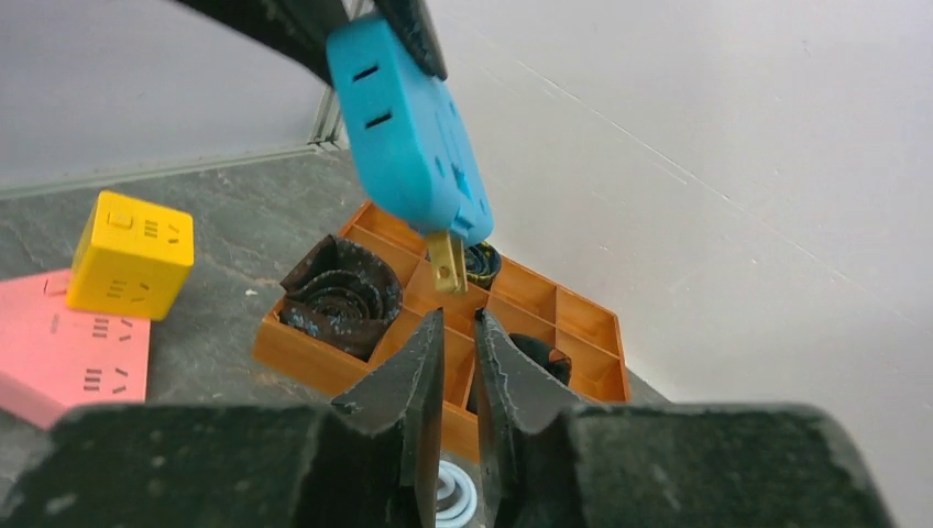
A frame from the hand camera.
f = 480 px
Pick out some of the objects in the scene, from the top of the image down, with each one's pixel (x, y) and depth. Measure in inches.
1. yellow box: [133, 256], 11.9 in
2. black coiled strap: [483, 262], 21.8 in
3. black coiled strap: [341, 294], 16.8 in
4. orange compartment tray: [522, 299], 23.6 in
5. pink box: [55, 359], 11.2 in
6. white coiled cable: [454, 484], 13.8 in

